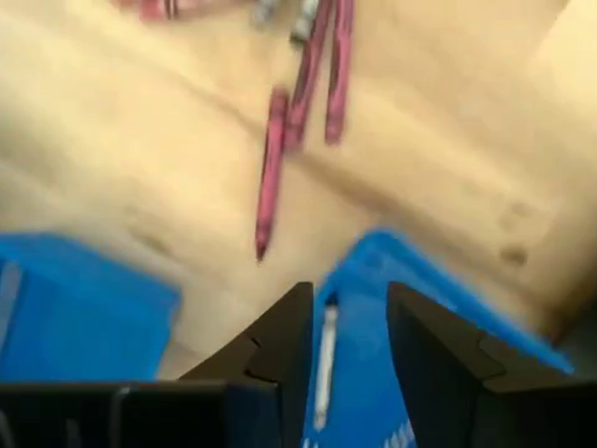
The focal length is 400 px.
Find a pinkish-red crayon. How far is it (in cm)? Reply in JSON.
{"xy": [277, 103], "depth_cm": 20.8}
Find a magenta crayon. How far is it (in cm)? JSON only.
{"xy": [314, 47], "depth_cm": 20.2}
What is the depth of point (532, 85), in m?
0.199
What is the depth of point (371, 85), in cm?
20.5
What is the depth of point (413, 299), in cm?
9.3
